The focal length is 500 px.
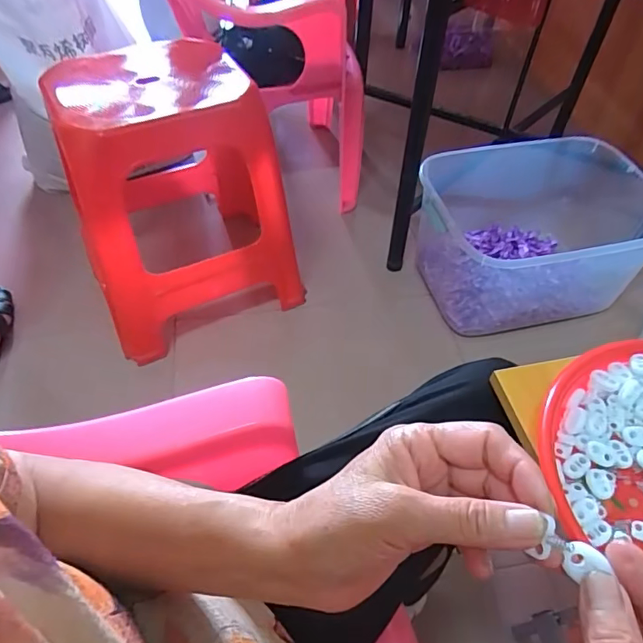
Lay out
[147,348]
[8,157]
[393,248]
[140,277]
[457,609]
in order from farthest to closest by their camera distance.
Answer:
[8,157], [393,248], [147,348], [140,277], [457,609]

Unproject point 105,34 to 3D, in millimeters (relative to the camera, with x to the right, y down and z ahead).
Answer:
(-454, -602, 1084)

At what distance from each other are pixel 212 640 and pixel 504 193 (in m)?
1.115

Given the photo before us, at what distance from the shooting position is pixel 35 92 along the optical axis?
112.2 centimetres

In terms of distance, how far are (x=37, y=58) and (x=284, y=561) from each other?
119.1 cm

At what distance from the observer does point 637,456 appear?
362mm

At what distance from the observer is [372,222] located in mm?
1284

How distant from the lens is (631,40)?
1273mm

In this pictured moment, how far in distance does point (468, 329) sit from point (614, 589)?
0.887 metres

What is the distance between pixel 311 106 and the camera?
145.3 cm

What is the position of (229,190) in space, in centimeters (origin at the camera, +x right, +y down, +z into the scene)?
(-22.0, -31.5, 121.9)

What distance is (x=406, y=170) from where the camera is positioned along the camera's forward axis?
39.81 inches

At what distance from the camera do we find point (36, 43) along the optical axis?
1.021m

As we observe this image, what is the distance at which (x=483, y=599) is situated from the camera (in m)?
0.761

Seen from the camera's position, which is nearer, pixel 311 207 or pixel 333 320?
pixel 333 320

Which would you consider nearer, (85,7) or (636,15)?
(85,7)

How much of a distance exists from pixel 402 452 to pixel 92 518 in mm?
191

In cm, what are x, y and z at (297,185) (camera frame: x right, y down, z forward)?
(-6.8, -38.9, 145.0)

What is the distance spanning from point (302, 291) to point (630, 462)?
817 mm

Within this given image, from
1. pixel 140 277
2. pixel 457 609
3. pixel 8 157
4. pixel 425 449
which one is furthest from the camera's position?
pixel 8 157

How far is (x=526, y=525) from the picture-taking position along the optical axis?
7.74 inches

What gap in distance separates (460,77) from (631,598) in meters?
2.077

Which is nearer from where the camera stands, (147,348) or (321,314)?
(147,348)
